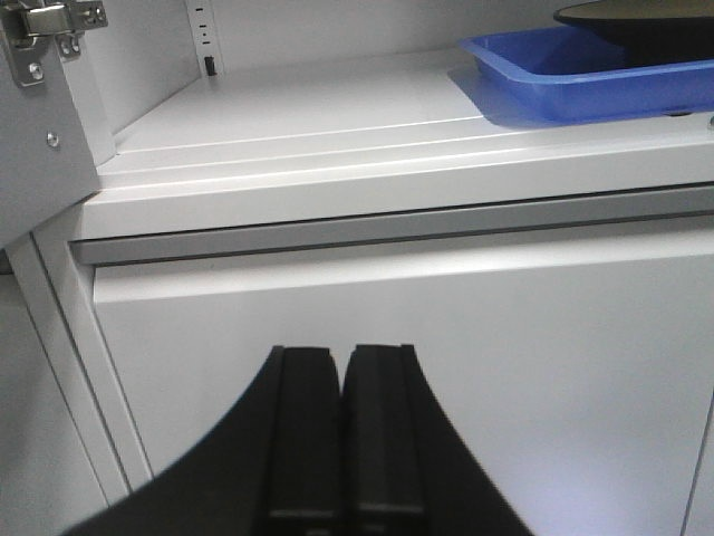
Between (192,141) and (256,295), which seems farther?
(192,141)

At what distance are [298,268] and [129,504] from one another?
0.943 ft

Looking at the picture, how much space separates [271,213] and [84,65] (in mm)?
164

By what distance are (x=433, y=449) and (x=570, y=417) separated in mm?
353

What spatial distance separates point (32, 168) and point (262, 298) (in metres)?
0.15

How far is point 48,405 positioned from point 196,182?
20.6 centimetres

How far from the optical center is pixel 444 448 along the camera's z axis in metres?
0.08

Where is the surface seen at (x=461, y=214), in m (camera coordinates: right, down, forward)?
(0.070, -0.017, 0.331)

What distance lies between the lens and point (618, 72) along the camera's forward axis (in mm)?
314

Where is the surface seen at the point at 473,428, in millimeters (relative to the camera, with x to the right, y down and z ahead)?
(92, 132, 397)

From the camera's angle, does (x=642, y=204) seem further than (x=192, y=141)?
No

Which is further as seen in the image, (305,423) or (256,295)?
(256,295)

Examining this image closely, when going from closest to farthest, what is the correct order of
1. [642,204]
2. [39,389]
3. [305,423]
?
[305,423] → [642,204] → [39,389]

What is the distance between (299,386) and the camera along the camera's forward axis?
0.10m

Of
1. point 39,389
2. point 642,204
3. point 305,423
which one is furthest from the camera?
point 39,389

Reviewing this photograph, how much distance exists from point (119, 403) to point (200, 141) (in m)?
0.20

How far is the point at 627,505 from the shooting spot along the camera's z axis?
1.393ft

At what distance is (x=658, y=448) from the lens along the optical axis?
0.40 m

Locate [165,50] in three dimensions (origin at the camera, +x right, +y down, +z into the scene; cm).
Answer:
(-19.2, -20.7, 59.6)

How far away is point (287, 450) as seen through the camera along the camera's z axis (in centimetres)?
8.0

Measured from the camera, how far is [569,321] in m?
0.35

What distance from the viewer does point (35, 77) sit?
29.0cm

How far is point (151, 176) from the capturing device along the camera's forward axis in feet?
1.17
